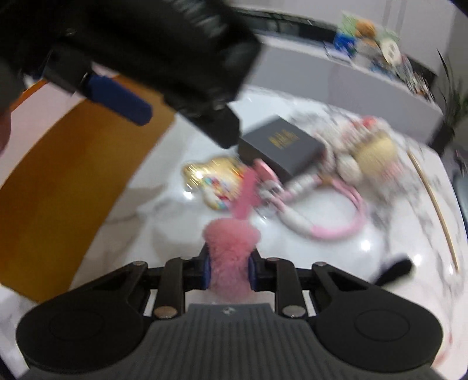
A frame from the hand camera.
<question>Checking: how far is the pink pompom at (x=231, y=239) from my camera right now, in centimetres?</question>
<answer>12 centimetres</answer>
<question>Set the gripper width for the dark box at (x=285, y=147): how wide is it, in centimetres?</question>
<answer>8 centimetres</answer>
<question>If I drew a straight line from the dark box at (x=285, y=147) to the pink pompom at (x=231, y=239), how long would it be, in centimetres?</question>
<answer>15 centimetres</answer>
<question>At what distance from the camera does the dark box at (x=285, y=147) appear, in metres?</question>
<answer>0.23 metres</answer>
